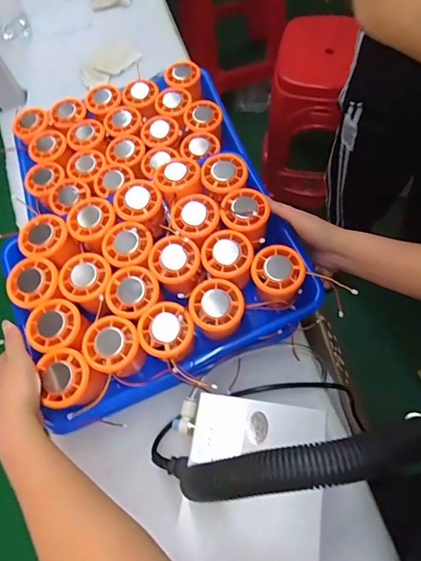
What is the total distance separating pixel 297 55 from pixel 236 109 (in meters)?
0.554

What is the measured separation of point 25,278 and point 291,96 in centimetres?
86.4

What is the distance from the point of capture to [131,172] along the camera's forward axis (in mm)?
592

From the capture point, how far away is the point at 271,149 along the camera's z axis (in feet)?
4.120

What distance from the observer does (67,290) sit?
46.4 centimetres

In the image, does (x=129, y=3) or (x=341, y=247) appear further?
(x=129, y=3)

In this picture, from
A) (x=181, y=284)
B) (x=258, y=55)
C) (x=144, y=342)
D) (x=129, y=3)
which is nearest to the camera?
(x=144, y=342)

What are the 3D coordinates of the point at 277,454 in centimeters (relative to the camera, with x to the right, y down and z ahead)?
(4.7, 11.9, 28.6)

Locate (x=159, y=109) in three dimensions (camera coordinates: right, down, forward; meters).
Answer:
(-0.074, -0.258, 0.630)

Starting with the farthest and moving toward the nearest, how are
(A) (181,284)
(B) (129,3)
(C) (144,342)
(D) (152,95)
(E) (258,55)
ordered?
(E) (258,55), (B) (129,3), (D) (152,95), (A) (181,284), (C) (144,342)

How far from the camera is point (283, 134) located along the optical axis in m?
1.175

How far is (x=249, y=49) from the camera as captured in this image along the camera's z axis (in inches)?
58.45

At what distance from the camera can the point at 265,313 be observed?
47.1cm

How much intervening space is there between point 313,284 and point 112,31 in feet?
2.312

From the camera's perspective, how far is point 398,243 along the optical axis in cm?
44.2

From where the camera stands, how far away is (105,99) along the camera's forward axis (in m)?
0.658

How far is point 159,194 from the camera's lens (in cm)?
50.0

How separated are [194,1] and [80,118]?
104.6cm

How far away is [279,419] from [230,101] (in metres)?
1.475

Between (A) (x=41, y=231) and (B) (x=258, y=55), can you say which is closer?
(A) (x=41, y=231)

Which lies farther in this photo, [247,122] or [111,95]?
[247,122]

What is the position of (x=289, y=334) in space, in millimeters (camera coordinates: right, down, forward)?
(99, 65, 508)

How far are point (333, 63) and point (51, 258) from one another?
96.1 cm
